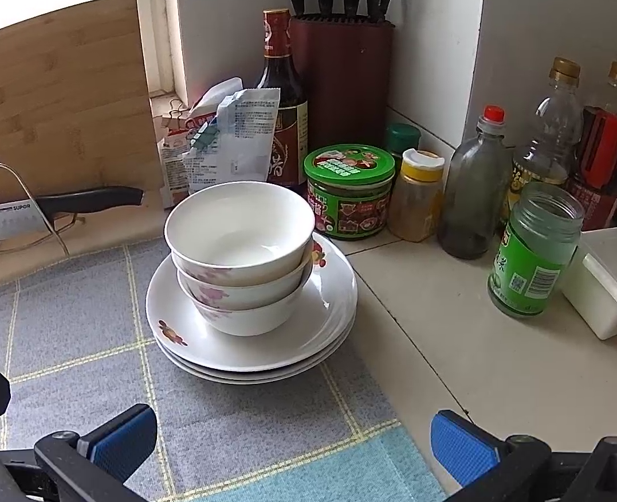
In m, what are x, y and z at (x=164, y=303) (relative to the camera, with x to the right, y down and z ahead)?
(-0.125, 0.044, 0.354)

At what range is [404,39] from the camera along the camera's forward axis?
48.0cm

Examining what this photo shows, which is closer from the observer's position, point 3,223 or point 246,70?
point 3,223

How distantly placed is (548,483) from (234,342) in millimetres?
291

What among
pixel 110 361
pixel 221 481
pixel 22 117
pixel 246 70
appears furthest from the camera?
pixel 246 70

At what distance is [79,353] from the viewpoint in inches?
13.76

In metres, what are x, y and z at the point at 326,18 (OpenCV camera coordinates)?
(0.024, -0.291, 0.476)

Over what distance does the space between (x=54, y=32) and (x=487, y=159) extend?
491 millimetres

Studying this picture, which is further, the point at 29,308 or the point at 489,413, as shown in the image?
the point at 29,308

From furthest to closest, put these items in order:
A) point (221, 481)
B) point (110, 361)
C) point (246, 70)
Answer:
point (246, 70), point (110, 361), point (221, 481)

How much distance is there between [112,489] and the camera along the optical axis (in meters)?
0.060

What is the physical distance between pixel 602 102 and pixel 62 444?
572 mm

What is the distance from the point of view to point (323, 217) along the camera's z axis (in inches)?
18.71

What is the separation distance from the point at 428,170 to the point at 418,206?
45 mm

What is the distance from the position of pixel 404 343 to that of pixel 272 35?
1.167 feet

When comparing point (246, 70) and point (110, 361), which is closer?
point (110, 361)

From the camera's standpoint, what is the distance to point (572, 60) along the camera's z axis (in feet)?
1.288

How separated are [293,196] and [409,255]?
0.609ft

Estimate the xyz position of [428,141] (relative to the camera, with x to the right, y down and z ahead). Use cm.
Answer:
(14.5, -13.5, 49.5)

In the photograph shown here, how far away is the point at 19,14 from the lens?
0.480m

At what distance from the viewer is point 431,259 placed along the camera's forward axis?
46.4 cm

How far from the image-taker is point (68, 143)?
0.424m

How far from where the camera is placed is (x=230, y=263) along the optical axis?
340mm
